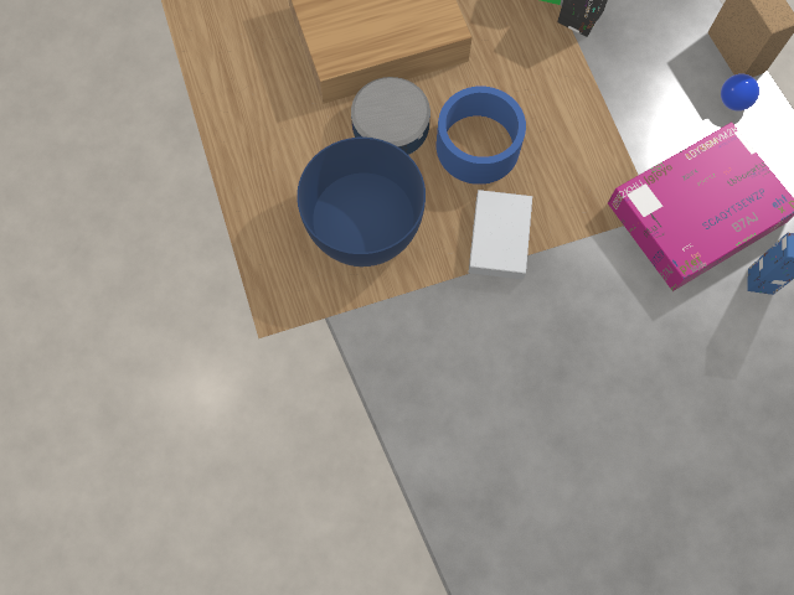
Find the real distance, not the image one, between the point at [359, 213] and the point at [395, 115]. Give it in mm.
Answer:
111
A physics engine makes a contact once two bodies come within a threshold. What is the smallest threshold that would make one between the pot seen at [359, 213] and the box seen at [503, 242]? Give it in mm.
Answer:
56
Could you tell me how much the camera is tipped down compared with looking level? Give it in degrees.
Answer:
71
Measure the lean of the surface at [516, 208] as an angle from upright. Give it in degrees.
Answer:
90
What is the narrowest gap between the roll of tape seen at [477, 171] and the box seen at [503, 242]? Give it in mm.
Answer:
16
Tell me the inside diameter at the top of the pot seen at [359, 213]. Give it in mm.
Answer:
124
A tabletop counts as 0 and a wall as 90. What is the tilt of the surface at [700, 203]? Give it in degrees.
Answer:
0
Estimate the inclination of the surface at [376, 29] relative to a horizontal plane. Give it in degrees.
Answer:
0
